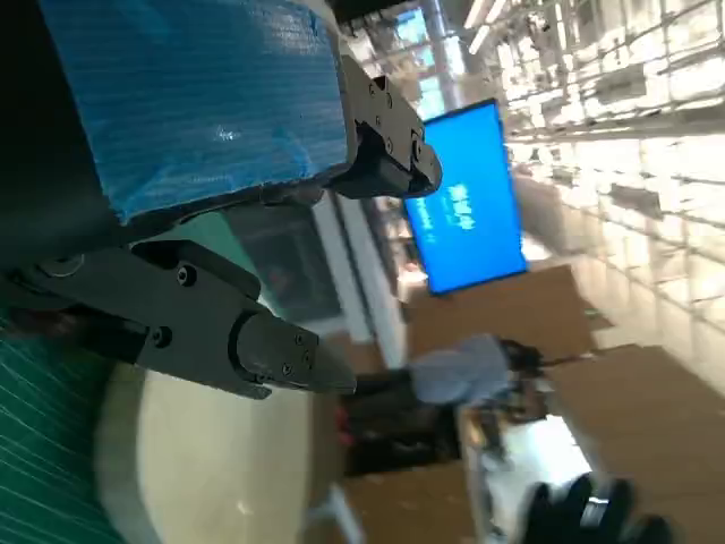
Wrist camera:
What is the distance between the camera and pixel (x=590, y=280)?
477.4 centimeters
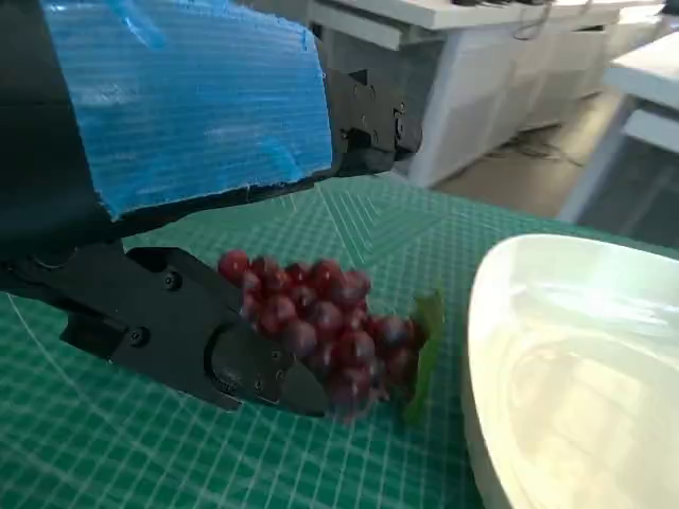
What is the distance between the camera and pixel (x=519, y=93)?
219.9 centimeters
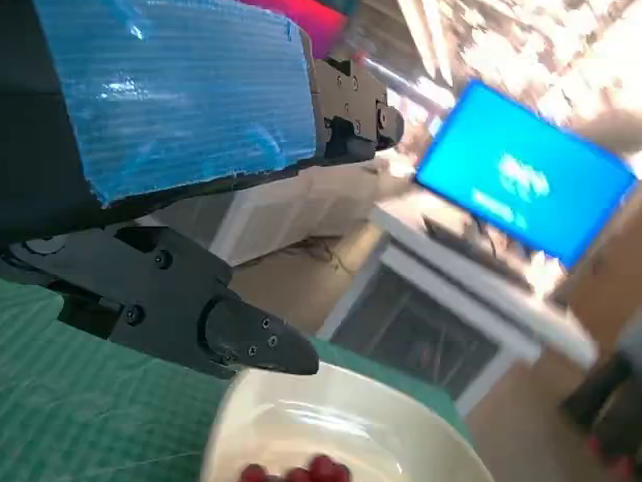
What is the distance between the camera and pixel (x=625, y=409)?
248.0 centimeters
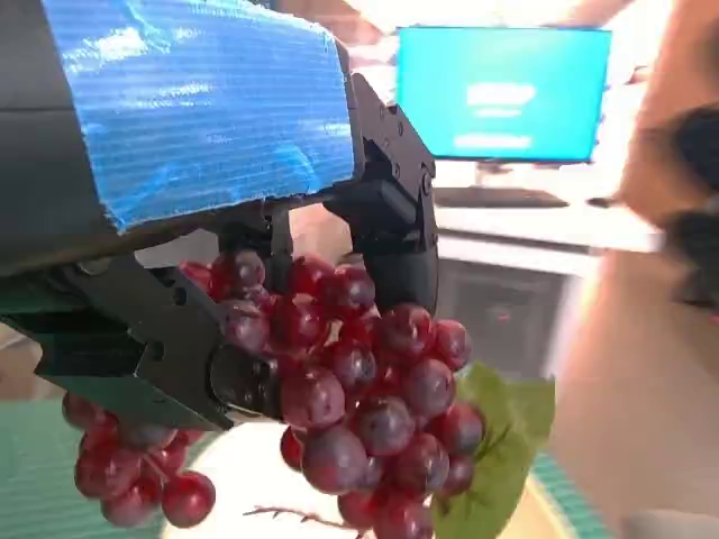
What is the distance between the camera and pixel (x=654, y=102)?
324.3 centimeters
